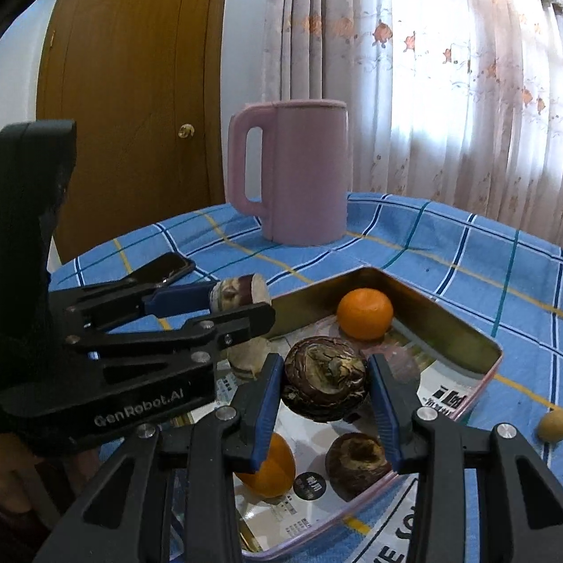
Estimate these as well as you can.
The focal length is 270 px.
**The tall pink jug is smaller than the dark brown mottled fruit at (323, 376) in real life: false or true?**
false

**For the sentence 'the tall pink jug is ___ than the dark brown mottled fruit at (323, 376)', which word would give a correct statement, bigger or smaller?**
bigger

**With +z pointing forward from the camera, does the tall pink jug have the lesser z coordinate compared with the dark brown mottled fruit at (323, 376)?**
no

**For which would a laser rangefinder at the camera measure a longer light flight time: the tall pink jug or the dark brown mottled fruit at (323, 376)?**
the tall pink jug

